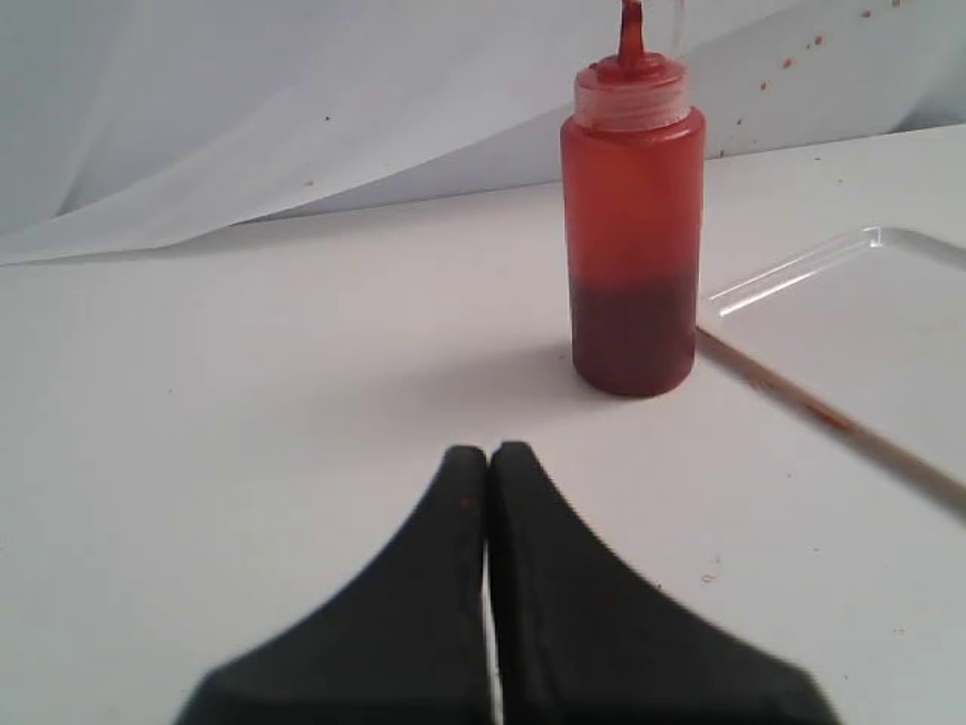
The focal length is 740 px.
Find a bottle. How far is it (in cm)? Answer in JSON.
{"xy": [633, 243], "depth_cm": 36.4}
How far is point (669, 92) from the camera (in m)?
0.330
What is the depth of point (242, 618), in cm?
32.0
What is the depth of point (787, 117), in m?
0.676
